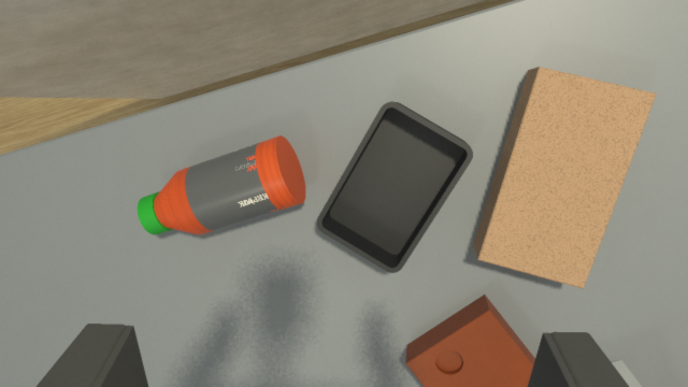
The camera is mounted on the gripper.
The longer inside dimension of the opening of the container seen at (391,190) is 9.4cm.
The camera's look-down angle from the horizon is 76°.
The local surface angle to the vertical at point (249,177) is 80°.
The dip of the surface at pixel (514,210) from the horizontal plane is 0°.
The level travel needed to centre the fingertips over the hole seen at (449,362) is 13.2cm.
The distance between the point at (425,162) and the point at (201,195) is 15.7cm.
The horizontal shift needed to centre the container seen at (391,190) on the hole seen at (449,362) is 13.1cm.
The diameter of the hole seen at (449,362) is 1.9cm.
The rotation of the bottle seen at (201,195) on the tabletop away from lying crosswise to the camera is 19°.
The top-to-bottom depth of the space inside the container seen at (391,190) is 2.9cm.
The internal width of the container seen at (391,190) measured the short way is 6.0cm.
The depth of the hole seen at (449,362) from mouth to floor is 0.5cm.
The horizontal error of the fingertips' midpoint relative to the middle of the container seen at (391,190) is 0.4cm.
